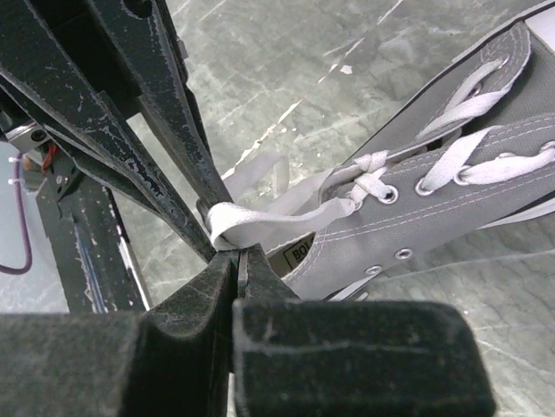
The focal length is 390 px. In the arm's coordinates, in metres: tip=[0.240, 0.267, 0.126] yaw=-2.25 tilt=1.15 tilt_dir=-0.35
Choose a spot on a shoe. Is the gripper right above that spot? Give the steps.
Shoe: at (500, 149)
Where the gripper would land: (311, 253)
Error right in the picture ≈ 0.084 m
Error up in the picture ≈ 0.041 m
Picture right, in the arm's axes = (cos(yaw), sin(yaw)) = (cos(-2.25), sin(-2.25)) = (-0.628, -0.778)
Picture up, in the arm's axes = (-sin(yaw), cos(yaw)) = (0.778, -0.628)
Move = error right · picture right + error up · picture up = 0.084 · (-0.628, -0.778) + 0.041 · (0.778, -0.628) = (-0.021, -0.091) m
Goal = tip + move = (0.240, 0.267) + (-0.021, -0.091) = (0.219, 0.176) m
Length of the move = √((-0.021)² + (-0.091)²) = 0.093 m
Lined up (within 0.02 m)? 0.093 ≥ 0.02, so no
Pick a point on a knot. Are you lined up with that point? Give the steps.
Knot: at (370, 162)
Where the gripper would land: (311, 253)
Error right in the picture ≈ 0.034 m
Error up in the picture ≈ 0.040 m
Picture right, in the arm's axes = (cos(yaw), sin(yaw)) = (cos(-2.25), sin(-2.25)) = (-0.628, -0.778)
Picture up, in the arm's axes = (-sin(yaw), cos(yaw)) = (0.778, -0.628)
Move = error right · picture right + error up · picture up = 0.034 · (-0.628, -0.778) + 0.040 · (0.778, -0.628) = (0.010, -0.052) m
Goal = tip + move = (0.240, 0.267) + (0.010, -0.052) = (0.250, 0.215) m
Length of the move = √(0.010² + (-0.052)²) = 0.053 m
Lined up (within 0.02 m)? 0.053 ≥ 0.02, so no
